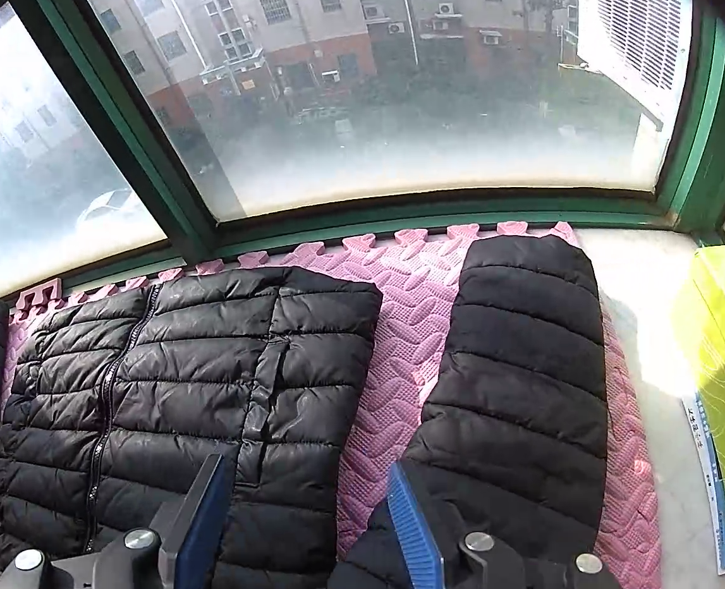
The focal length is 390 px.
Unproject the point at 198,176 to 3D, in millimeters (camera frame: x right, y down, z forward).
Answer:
(-154, -120, 344)

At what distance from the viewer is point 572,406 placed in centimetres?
20.2

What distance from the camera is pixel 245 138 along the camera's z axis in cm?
31.8

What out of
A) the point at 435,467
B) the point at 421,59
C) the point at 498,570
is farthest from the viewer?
the point at 421,59

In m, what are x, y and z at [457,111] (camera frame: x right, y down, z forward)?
(0.085, -0.161, 0.307)

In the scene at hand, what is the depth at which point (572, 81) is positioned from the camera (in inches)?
10.59

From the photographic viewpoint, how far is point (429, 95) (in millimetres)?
296

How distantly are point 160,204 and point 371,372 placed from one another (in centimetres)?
24.0

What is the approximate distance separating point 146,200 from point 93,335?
0.142m

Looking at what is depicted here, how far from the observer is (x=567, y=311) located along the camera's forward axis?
0.784 feet

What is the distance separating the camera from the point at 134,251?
0.401 m

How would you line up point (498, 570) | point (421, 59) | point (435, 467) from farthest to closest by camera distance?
point (421, 59) > point (435, 467) > point (498, 570)

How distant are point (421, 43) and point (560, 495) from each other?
317mm

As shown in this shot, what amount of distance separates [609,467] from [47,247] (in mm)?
624

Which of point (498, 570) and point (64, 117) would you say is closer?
point (498, 570)

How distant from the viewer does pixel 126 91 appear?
0.251 m

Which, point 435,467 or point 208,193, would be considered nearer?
point 435,467

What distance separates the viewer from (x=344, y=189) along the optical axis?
1.232ft

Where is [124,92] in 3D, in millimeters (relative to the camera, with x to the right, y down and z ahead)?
(-186, -179, 249)

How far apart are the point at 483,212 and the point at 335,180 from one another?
14.9cm

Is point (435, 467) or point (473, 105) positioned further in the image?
point (473, 105)

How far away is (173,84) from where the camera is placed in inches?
10.35

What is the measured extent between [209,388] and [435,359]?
0.540 feet
